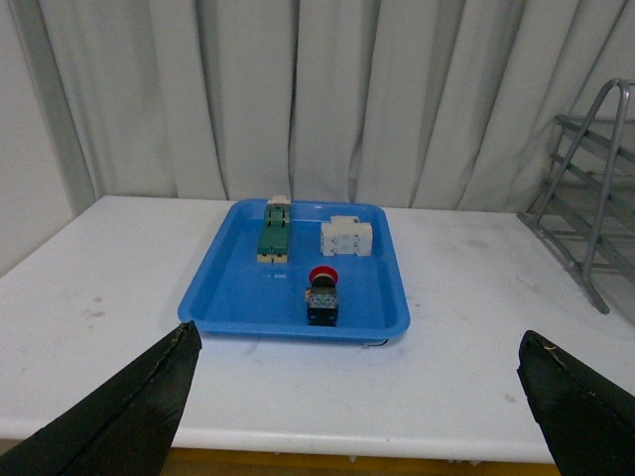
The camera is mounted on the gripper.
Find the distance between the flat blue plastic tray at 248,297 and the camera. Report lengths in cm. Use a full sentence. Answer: In camera coordinates, the flat blue plastic tray at 248,297 has a depth of 50.9 centimetres.
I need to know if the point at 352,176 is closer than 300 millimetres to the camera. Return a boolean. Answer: False
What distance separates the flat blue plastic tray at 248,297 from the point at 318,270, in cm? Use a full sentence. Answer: Measured point to point, the flat blue plastic tray at 248,297 and the point at 318,270 are 9.7 centimetres apart.
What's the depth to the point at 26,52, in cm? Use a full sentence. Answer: Measured from the camera, the point at 26,52 is 56.4 centimetres away.
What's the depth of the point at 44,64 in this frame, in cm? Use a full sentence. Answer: The camera sees the point at 44,64 at a depth of 59.8 centimetres.
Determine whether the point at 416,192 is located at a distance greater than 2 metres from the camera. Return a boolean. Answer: False
